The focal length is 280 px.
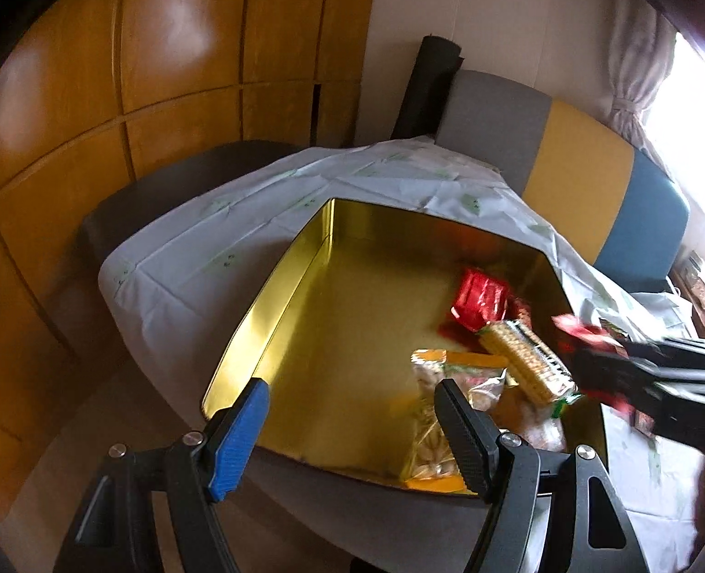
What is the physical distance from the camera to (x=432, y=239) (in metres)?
0.329

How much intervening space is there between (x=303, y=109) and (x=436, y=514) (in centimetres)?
120.7

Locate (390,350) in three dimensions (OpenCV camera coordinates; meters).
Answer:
(0.032, 0.053, 0.232)

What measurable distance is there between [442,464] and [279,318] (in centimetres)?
17.5

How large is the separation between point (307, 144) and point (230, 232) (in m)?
0.922

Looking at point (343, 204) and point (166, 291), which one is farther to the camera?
point (343, 204)

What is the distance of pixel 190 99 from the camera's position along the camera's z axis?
54.1cm

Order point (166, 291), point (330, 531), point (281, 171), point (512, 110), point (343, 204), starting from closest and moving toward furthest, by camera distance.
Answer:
1. point (330, 531)
2. point (166, 291)
3. point (343, 204)
4. point (281, 171)
5. point (512, 110)

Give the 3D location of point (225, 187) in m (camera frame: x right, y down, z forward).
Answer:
(-0.222, -0.179, 0.441)

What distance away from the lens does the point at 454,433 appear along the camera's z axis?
83mm

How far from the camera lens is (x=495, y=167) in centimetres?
84.2

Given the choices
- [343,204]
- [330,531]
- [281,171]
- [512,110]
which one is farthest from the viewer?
[512,110]

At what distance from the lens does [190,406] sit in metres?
0.182

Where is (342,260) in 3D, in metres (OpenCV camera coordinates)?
(-0.011, -0.029, 0.313)

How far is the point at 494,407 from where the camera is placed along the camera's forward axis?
0.168 metres

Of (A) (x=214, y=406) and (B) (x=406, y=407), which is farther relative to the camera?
(B) (x=406, y=407)

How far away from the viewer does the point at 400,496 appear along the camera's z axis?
14.4 centimetres

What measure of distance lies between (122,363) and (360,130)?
1.504 m

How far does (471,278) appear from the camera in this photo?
0.959ft

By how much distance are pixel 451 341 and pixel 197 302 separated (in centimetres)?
24.6

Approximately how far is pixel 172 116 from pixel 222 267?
1.928 feet

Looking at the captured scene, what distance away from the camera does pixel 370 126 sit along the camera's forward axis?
131.1 centimetres

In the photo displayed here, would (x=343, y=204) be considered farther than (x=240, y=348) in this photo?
Yes
